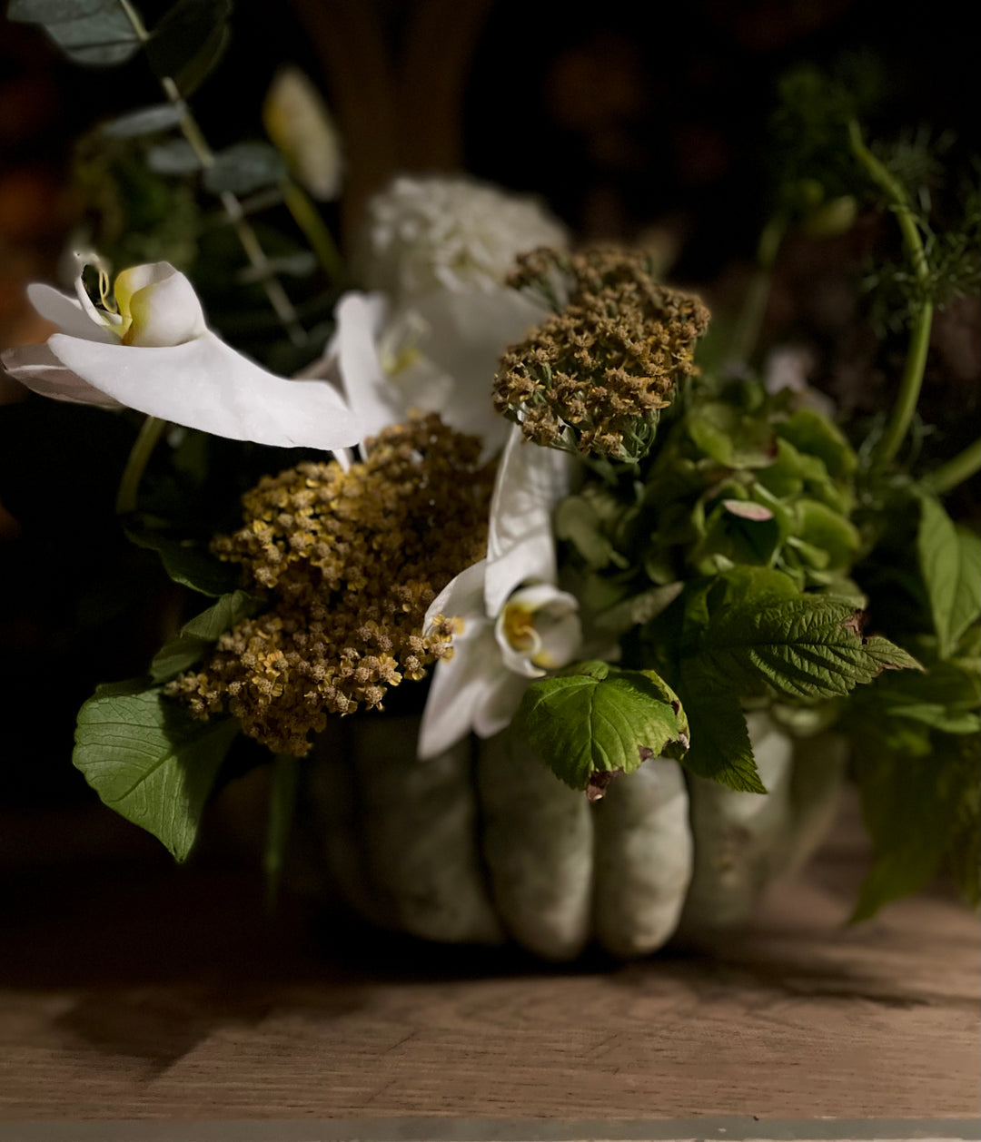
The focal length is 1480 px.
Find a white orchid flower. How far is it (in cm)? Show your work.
Location: (504, 606)
Endpoints: (440, 753), (549, 449)
Apparent size = √((549 - 440)² + (753 - 449)²) = 323 px
Actual size ≈ 9.5 cm
Distance from the camera = focal length · actual size / apparent size = 1480 · 9.5 / 323 = 43.5 cm
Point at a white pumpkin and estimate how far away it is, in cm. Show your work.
Location: (556, 841)
Endpoints: (314, 831), (817, 841)
Apparent size = √((817 - 314)² + (841 - 831)²) = 503 px
Actual size ≈ 15.7 cm
Distance from the camera = focal length · actual size / apparent size = 1480 · 15.7 / 503 = 46.2 cm
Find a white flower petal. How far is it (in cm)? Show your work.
Location: (213, 392)
Endpoints: (50, 349), (359, 428)
Apparent size = √((359 - 50)² + (428 - 349)²) = 319 px
Actual size ≈ 8.4 cm
Distance from the camera = focal length · actual size / apparent size = 1480 · 8.4 / 319 = 39.0 cm
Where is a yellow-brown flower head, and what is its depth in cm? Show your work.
Location: (344, 583)
Endpoints: (241, 720), (458, 434)
Apparent size = √((458 - 241)² + (720 - 434)²) = 359 px
Actual size ≈ 9.8 cm
Distance from the camera = focal length · actual size / apparent size = 1480 · 9.8 / 359 = 40.4 cm
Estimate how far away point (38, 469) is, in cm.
44.3
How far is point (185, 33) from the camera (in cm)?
45.1
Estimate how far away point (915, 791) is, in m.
0.468
